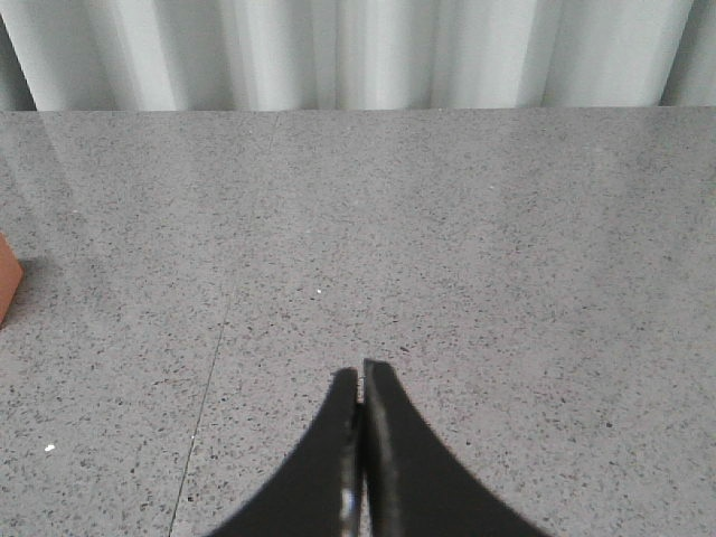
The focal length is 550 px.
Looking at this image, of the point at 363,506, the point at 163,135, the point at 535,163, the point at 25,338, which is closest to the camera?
the point at 363,506

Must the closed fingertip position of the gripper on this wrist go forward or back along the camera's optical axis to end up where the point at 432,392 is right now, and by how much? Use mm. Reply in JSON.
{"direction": "forward", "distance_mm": 219}

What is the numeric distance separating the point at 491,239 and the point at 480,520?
0.40 m

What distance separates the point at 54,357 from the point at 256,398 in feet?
0.46

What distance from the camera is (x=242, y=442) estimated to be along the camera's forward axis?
311mm

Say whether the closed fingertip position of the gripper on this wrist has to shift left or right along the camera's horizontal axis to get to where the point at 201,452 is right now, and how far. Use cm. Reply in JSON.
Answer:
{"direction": "left", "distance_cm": 8.7}

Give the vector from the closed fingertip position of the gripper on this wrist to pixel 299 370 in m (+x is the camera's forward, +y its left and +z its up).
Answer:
(0.231, 0.038, -0.041)

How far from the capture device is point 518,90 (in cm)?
63.4

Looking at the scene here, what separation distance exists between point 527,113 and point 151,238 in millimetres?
426

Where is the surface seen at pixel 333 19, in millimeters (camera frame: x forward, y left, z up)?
(601, 22, 256)

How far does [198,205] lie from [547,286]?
0.30 metres

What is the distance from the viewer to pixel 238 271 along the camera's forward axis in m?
0.42

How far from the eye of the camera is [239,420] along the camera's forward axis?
0.32 meters

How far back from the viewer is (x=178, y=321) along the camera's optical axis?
15.02 inches

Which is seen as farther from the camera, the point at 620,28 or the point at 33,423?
the point at 620,28

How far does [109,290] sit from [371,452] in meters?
0.37

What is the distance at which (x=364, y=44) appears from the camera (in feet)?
1.99

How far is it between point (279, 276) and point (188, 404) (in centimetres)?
12.0

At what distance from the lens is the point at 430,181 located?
1.695ft

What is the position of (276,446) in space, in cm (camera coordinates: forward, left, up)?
(30.8, 4.3, -10.7)

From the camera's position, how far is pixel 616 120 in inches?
23.98

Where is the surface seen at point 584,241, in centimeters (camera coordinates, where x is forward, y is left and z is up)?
(44.8, -18.6, 1.2)

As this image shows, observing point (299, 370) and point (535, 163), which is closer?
point (299, 370)

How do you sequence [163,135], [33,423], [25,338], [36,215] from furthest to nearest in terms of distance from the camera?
[163,135] > [36,215] > [25,338] > [33,423]

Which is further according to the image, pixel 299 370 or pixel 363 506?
pixel 299 370

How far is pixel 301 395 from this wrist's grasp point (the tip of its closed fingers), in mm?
226

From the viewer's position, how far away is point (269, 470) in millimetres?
298
